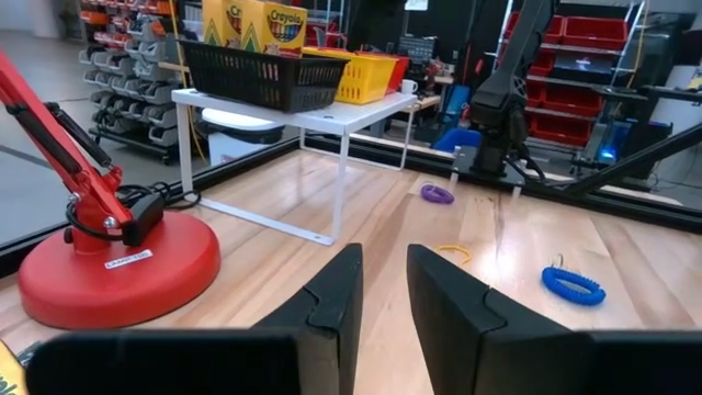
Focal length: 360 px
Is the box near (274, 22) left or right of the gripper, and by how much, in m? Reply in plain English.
Centering the tool tip on the box near (274, 22) calls for a sideways translation of 0.089 m left.
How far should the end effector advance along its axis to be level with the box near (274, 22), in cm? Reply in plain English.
Looking down the gripper's axis, the fingertips are behind the box near (274, 22) by 29.0 cm.
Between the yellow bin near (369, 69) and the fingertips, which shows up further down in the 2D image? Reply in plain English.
The fingertips are further down in the 2D image.
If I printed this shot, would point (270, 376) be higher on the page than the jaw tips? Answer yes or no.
No.
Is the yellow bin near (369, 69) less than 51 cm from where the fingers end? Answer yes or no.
Yes
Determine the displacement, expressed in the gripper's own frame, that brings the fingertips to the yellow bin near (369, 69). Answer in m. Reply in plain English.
The fingertips will meet the yellow bin near (369, 69) after a gripper-frame move of 0.007 m right, 0.058 m up and 0.352 m forward.
